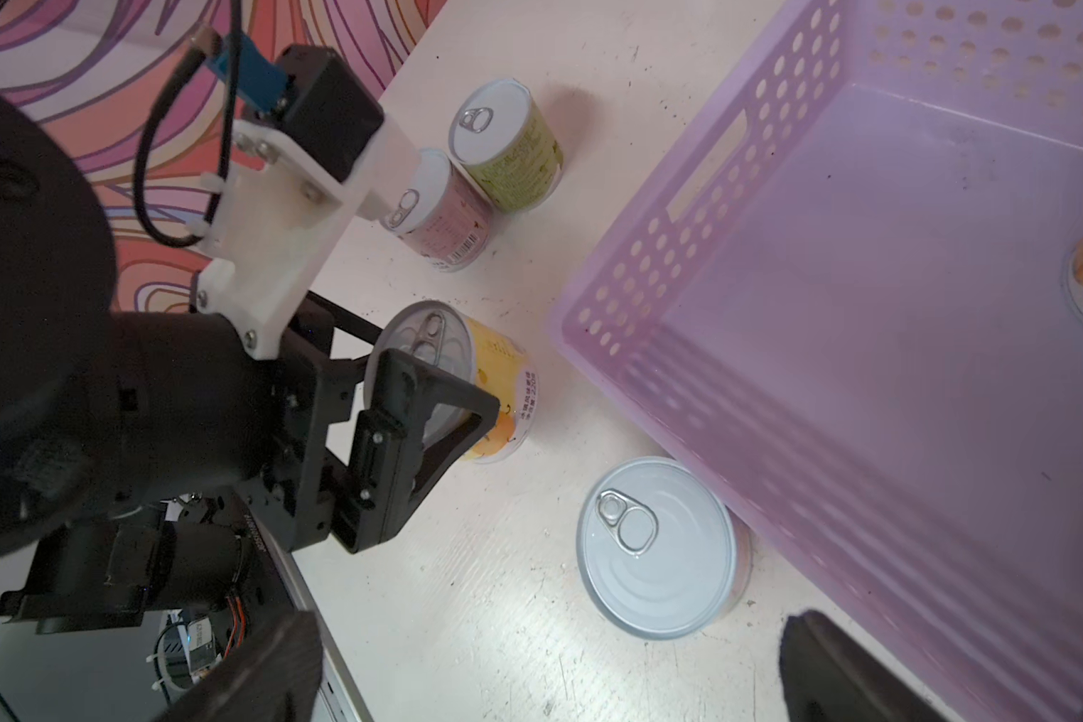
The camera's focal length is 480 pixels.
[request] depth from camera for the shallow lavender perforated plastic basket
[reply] 268 mm
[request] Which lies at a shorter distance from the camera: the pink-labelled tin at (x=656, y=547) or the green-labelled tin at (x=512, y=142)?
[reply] The pink-labelled tin
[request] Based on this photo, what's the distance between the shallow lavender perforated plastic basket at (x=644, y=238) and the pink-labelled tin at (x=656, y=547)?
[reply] 153 mm
